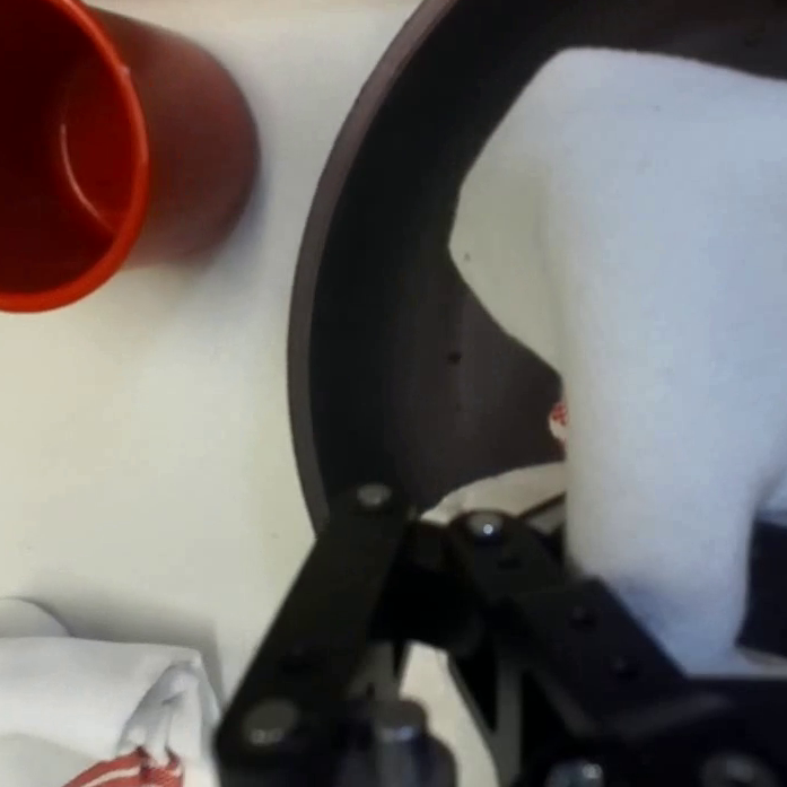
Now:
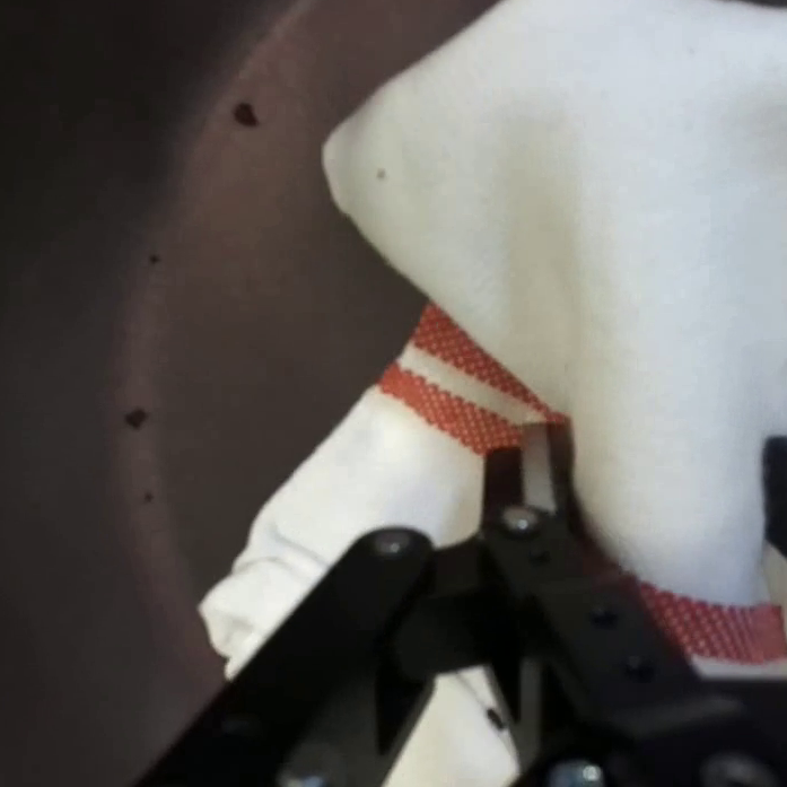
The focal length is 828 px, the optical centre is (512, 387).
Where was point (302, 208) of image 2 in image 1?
hidden
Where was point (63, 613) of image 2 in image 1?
[422, 470]
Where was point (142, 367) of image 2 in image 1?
[467, 324]
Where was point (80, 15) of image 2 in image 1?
[457, 122]
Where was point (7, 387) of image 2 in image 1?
[397, 335]
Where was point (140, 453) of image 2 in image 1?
[462, 376]
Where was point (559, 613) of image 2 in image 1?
on the gripper
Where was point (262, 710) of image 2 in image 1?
on the gripper
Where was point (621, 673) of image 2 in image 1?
on the gripper
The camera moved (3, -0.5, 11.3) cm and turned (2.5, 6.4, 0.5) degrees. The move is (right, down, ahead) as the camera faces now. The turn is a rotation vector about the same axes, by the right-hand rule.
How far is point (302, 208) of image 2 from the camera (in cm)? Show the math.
In image 1: hidden, so can't triangulate
Estimated depth ≈ 16.6 cm
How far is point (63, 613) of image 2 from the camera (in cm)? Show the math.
In image 1: (422, 470)
Lens distortion: small
Corrected for the turn = (422, 470) rotated by (-2.5, -6.4, -0.5) degrees = (327, 510)
Shift in x = 327 − 63 = 264 px
Pixels from centre = 327 − 512 = -185 px
Depth = (focal length × move right − pixels from centre × move ahead) / shift = (828 × 3 − (-185) × 11.3) / 264 = (2484 − (-2090.5)) / 264 = 4574.5 / 264 = 17.3 cm
